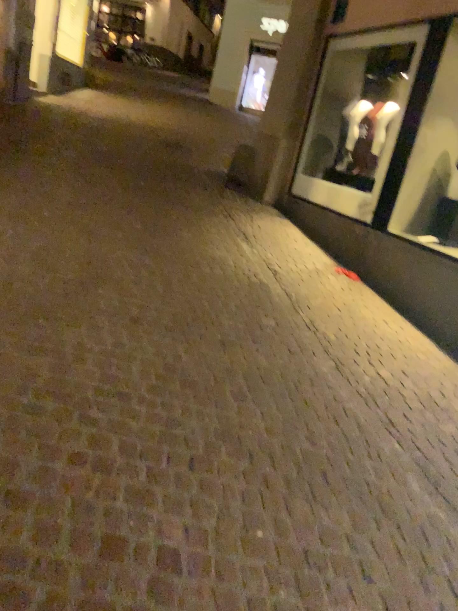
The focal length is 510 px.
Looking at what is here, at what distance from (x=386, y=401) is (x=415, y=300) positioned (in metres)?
1.58

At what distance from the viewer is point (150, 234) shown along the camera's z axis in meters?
4.35

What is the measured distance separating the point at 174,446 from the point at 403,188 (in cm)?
356

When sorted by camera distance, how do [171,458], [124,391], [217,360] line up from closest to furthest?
1. [171,458]
2. [124,391]
3. [217,360]

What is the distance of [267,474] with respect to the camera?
203 cm

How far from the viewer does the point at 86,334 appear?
2.58m

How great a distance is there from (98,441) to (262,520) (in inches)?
26.2

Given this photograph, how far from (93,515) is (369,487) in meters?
1.19

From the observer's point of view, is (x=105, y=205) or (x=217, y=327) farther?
(x=105, y=205)

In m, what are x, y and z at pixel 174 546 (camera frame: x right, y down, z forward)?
(-0.17, 0.77, 1.58)

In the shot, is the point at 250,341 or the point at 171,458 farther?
the point at 250,341

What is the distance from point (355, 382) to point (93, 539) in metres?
1.90

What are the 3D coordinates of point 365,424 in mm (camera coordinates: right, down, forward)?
(702, 646, 2604)

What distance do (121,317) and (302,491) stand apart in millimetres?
1406

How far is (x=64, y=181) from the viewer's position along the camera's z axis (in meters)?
4.92

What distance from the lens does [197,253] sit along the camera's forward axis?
169 inches

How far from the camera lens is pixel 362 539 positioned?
1.88m

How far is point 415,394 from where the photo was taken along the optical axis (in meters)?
3.06

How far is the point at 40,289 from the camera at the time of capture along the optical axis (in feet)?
9.51

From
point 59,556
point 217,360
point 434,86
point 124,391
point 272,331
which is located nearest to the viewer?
point 59,556

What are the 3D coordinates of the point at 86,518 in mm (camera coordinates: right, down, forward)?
(-440, 677, 1568)

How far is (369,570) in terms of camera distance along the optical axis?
175 cm

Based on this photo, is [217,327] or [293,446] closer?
[293,446]
